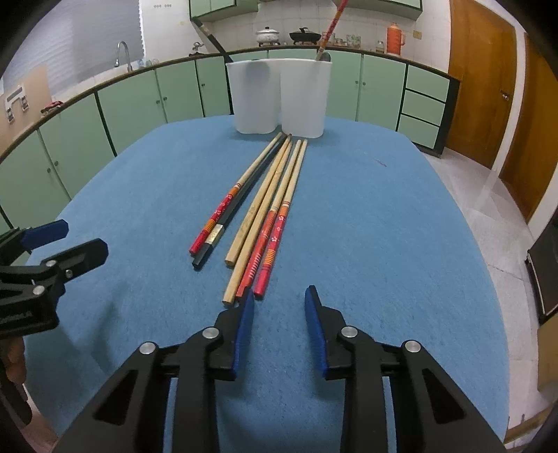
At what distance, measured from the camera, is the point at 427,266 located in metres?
0.134

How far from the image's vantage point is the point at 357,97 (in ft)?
4.606

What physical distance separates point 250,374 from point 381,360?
6.7 cm

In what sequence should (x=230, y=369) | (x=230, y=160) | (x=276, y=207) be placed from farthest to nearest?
1. (x=230, y=160)
2. (x=276, y=207)
3. (x=230, y=369)

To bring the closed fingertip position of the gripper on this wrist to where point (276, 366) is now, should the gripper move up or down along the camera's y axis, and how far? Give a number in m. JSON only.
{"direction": "down", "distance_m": 0.031}

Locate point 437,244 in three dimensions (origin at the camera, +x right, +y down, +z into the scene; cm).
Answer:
(13.7, 0.6, 14.8)

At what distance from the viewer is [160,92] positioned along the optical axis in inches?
43.98

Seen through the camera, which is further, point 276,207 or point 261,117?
point 261,117

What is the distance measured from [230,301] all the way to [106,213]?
204 mm

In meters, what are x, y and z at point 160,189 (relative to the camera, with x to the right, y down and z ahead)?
(-0.136, -0.055, 0.215)

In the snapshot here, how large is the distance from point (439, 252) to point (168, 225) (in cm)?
23.5

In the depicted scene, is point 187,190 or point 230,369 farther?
point 187,190

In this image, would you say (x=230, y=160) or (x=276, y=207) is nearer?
(x=276, y=207)

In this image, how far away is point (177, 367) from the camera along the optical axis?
0.060 m

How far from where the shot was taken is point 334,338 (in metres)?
0.073

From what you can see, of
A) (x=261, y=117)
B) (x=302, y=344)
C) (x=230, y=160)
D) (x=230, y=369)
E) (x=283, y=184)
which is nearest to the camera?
(x=230, y=369)

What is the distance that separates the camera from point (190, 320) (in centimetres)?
11.5

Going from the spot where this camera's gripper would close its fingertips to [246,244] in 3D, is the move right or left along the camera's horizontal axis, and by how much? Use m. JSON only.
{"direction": "left", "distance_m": 0.024}

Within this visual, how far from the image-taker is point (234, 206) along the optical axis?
0.181m

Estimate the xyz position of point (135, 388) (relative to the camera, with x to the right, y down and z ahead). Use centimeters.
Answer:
(-4.4, 4.7, 4.2)

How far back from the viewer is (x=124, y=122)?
980 millimetres

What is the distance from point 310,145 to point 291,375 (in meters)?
0.265

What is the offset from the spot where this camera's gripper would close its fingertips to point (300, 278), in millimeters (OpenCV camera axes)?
(13, -10, 5)

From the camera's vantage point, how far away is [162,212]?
0.185m

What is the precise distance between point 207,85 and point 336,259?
2.080 metres

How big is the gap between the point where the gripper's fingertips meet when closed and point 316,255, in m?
0.038

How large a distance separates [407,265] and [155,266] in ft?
0.617
